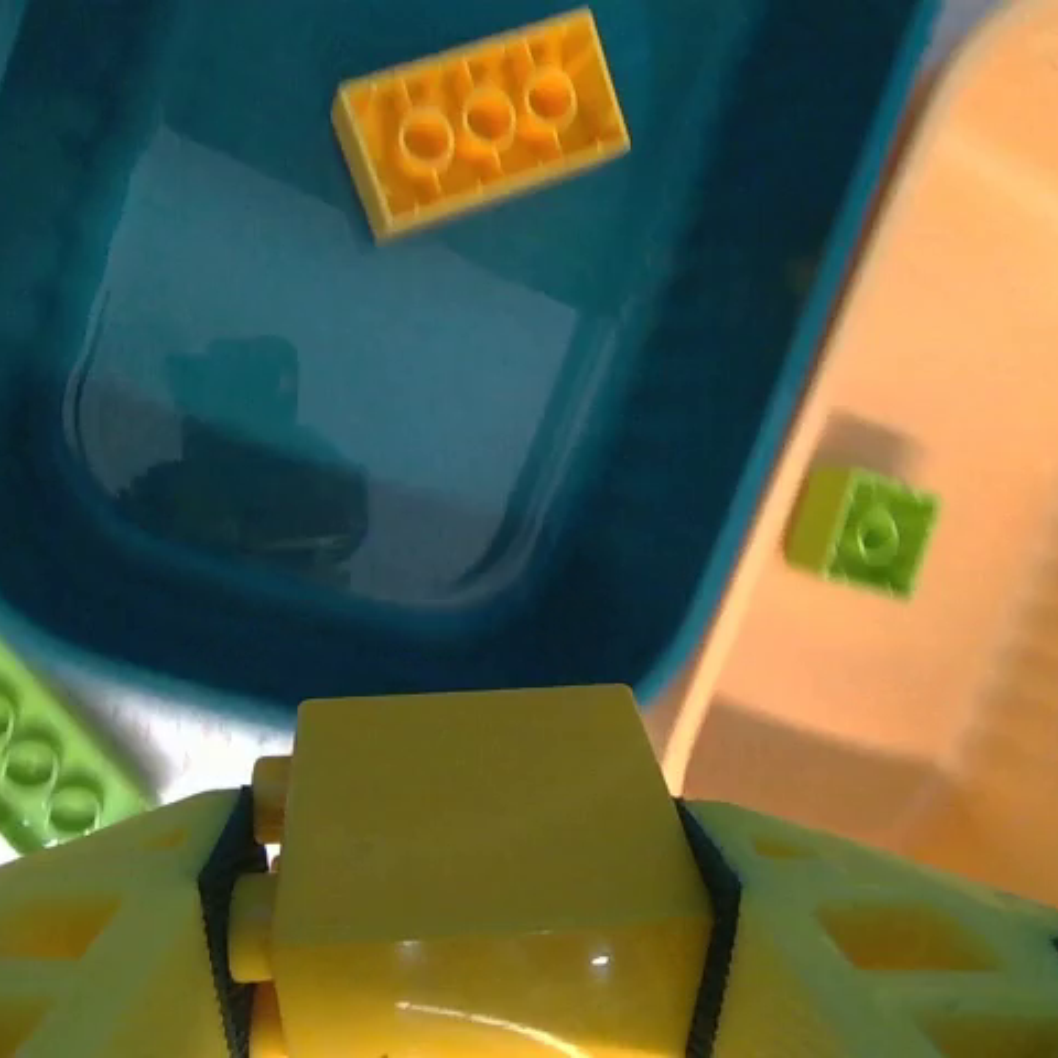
In the frame, is the yellow lego @ <492, 120> to the right or to the left of the orange container @ <968, 728>?
=> Left.
Which is it in the photo: is the orange container @ <968, 728> up or down from the yellow lego @ <492, 120>?
=> Down.
